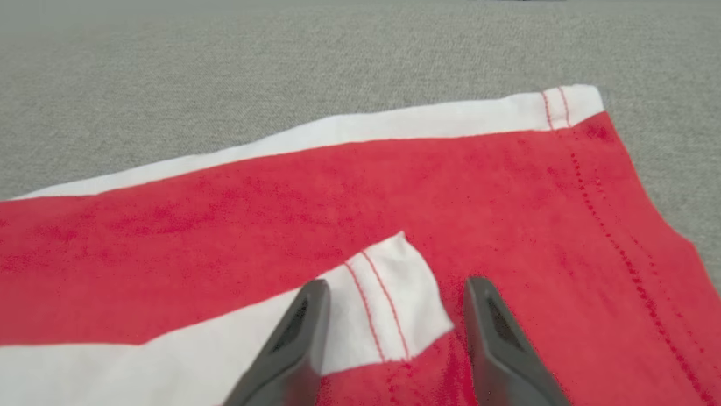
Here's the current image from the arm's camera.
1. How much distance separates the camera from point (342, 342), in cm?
Depth: 9.9 cm.
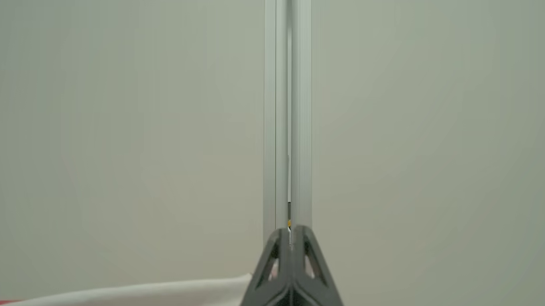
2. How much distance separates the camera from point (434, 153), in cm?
Depth: 42.7 cm.
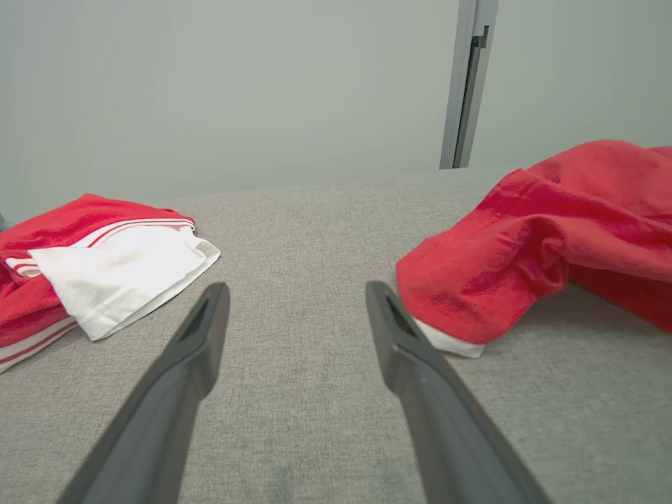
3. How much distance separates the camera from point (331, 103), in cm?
Depth: 61.6 cm.
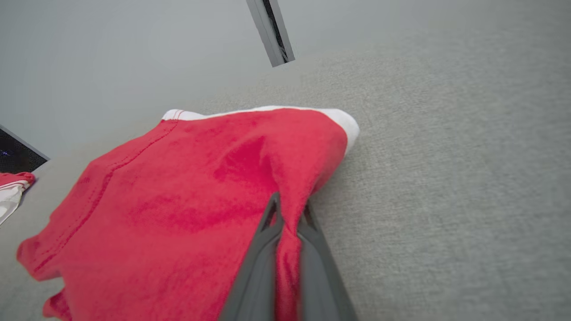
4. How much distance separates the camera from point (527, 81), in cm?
Depth: 14.9 cm.
